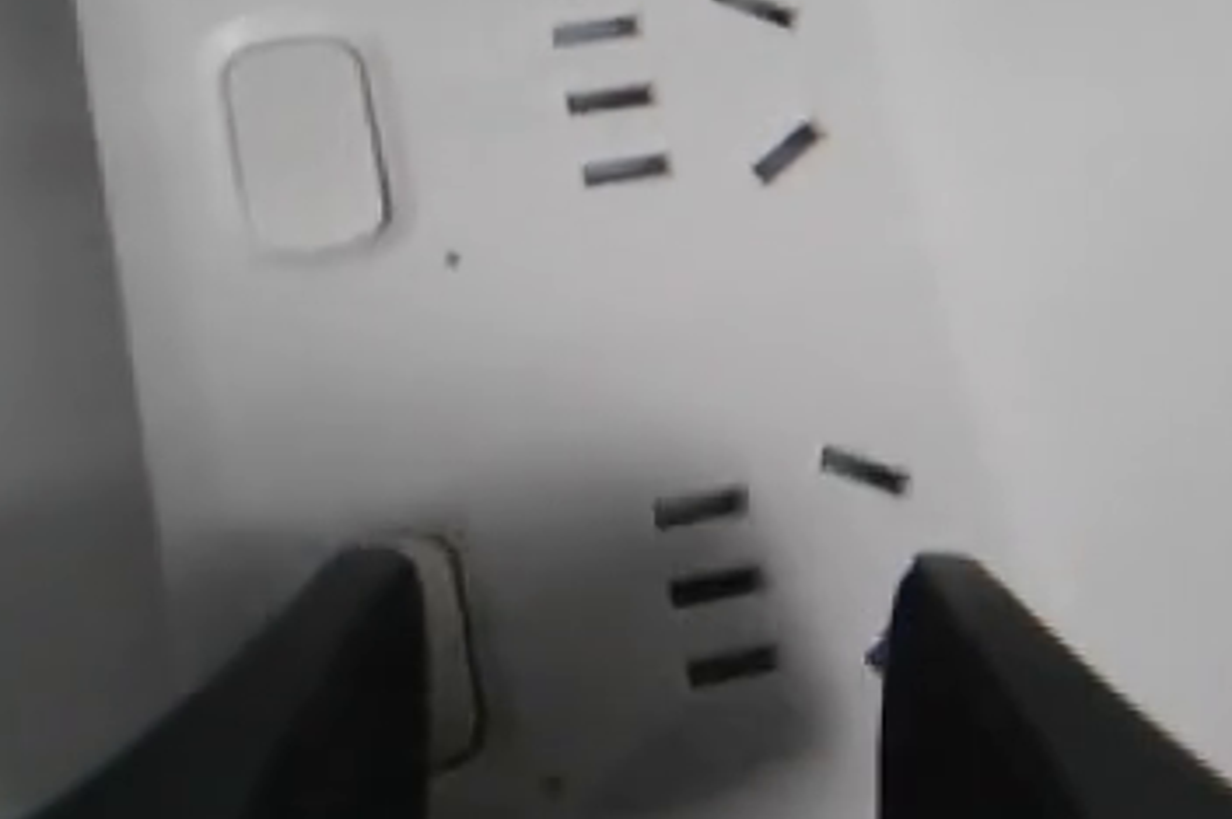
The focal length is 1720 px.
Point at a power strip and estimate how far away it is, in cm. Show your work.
Location: (523, 267)
Edge pixels: (141, 395), (929, 271)
Span in pixels = sqrt((929 - 141)^2 + (395 - 271)^2) = 798 px
Actual span ≈ 6.5 cm
Depth = focal length * actual span / span in pixels = 1720 * 6.5 / 798 = 14.0 cm
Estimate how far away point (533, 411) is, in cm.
13.5
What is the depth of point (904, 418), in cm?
14.2
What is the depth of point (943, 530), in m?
0.14
